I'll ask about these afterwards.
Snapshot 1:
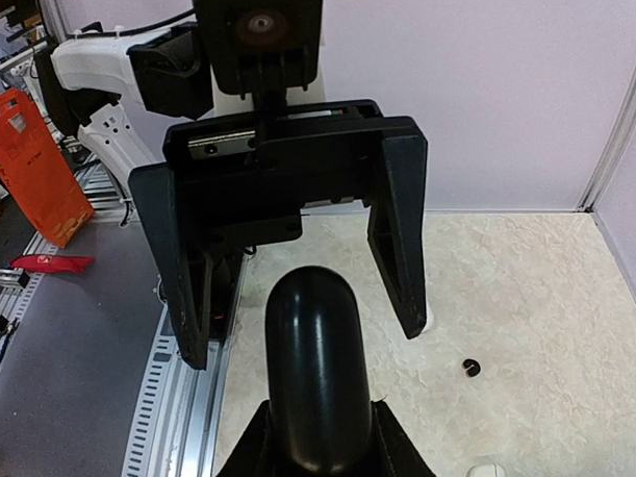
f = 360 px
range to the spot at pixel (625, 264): 52 cm.
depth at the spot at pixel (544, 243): 57 cm.
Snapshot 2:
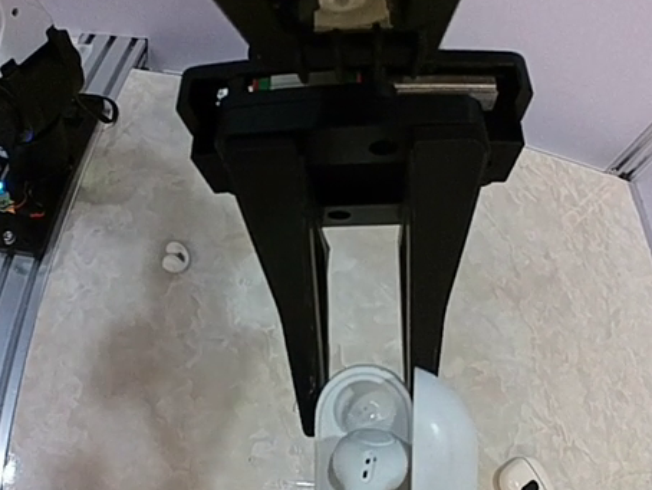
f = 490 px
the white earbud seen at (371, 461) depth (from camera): 9 cm.
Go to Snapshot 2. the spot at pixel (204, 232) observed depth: 44 cm.
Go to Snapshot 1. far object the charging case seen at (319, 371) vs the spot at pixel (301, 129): The spot at pixel (301, 129).
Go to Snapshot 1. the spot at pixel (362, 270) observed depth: 56 cm.
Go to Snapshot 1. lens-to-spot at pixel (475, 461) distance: 35 cm.
